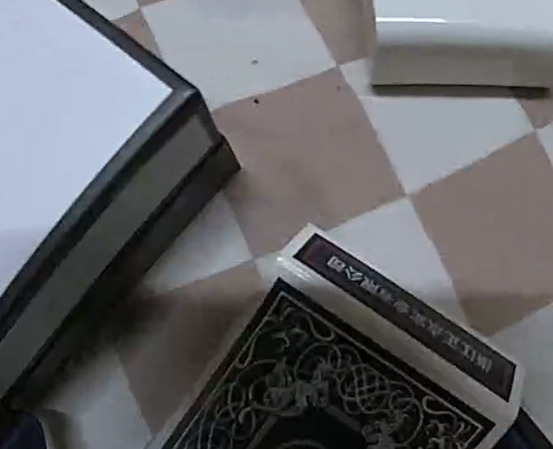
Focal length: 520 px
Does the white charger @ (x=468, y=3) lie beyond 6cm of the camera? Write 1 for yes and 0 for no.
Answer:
1
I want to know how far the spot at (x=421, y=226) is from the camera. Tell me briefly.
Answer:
10.3cm or so.
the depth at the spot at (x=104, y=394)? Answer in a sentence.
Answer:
The spot at (x=104, y=394) sits about 10.1cm away.
